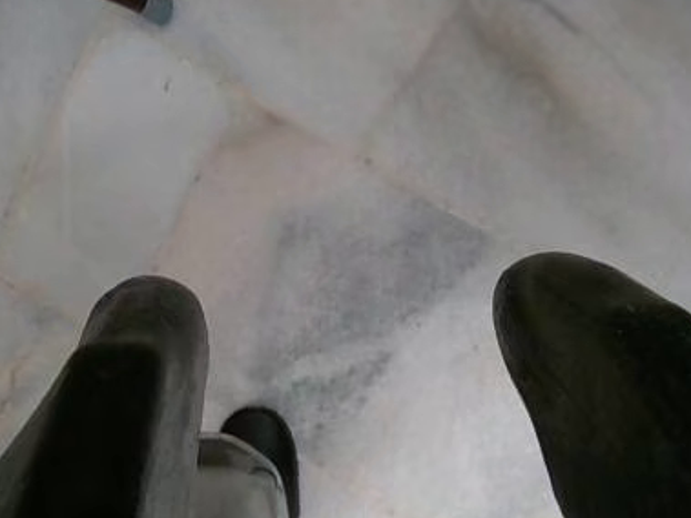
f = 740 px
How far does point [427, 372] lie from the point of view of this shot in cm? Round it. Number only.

64

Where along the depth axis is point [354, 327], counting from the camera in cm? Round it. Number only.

65

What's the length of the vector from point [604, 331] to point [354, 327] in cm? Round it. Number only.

57

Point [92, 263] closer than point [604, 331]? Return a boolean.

false

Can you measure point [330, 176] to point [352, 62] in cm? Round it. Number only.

11

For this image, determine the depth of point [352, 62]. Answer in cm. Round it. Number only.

68

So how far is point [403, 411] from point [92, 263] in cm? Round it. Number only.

31

